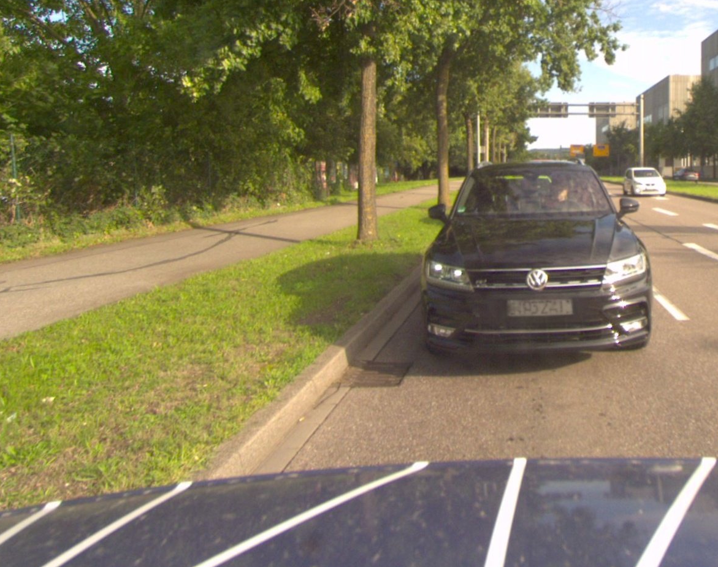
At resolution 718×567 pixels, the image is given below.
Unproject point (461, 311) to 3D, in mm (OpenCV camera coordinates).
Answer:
(736, 205, 4004)

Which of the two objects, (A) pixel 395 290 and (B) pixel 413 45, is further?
(B) pixel 413 45

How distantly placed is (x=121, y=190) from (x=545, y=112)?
35966 mm

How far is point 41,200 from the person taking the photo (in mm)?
11160

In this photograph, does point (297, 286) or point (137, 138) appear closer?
point (297, 286)

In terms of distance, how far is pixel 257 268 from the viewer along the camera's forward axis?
9.73 m

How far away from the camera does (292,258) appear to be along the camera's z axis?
416 inches

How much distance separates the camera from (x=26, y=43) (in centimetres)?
1737

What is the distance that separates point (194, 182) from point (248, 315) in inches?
358

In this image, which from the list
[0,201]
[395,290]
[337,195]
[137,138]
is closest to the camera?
[395,290]

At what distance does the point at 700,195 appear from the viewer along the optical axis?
847 inches

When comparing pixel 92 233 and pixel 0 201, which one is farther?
pixel 92 233

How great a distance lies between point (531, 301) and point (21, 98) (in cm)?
1162

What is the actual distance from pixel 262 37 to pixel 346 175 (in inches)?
987

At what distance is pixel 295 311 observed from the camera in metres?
6.86

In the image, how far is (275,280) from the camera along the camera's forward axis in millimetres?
8893

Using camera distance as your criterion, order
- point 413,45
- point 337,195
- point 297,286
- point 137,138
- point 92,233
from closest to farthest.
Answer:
point 297,286, point 413,45, point 92,233, point 137,138, point 337,195

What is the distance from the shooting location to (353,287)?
7.75m

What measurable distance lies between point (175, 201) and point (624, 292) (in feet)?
41.7

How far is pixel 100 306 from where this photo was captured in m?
7.76

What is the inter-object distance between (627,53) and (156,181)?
1273 cm

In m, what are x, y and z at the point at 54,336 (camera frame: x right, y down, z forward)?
(-2.69, 0.42, 6.49)

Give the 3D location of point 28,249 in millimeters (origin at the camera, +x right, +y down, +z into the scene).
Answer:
(-4978, -677, 10806)
